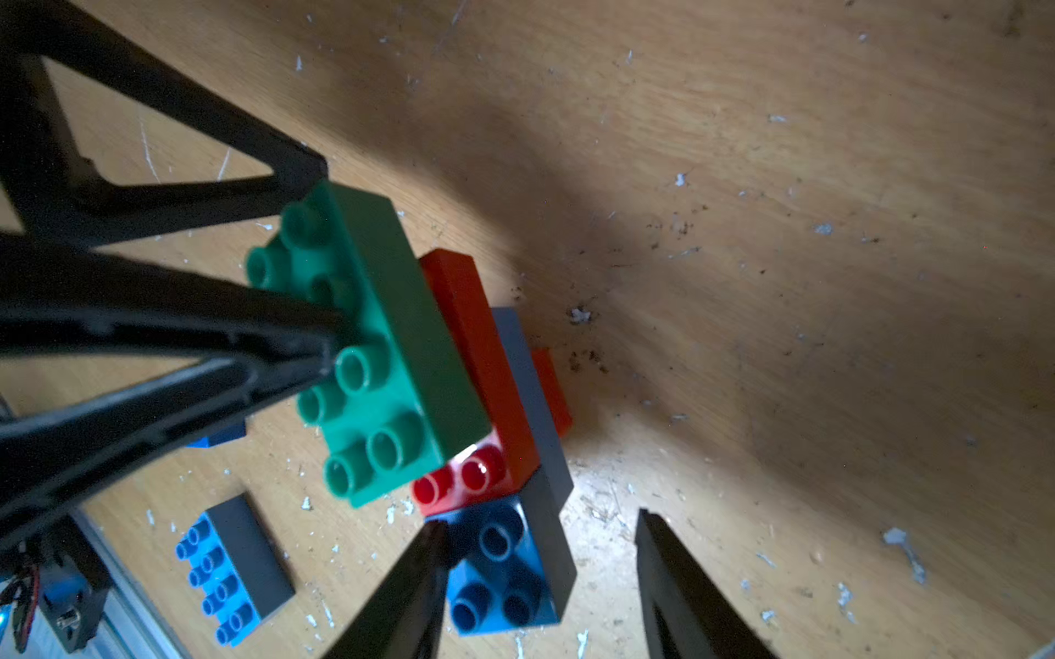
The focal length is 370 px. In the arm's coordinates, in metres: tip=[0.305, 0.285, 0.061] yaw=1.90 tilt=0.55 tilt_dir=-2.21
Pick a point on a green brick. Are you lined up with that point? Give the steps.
Green brick: pixel (397, 410)
Going straight down, the gripper lands at: (535, 537)
Offset right in the picture ≈ -0.023 m
Offset up in the picture ≈ 0.033 m
Picture right, in the arm's axes = (cos(yaw), sin(yaw)) = (cos(1.90), sin(1.90)) = (-0.323, 0.946)
Picture up, in the arm's axes = (-sin(yaw), cos(yaw)) = (-0.946, -0.323)
Move = offset right × picture right + offset up × picture up = -0.023 × (-0.323, 0.946) + 0.033 × (-0.946, -0.323) = (-0.024, -0.032) m
Target = tip + move = (0.305, 0.285) + (-0.024, -0.032) = (0.281, 0.253) m
Distance to move = √((-0.024)² + (-0.032)²) = 0.040 m
Lined up (within 0.02 m)? 0.040 ≥ 0.02, so no
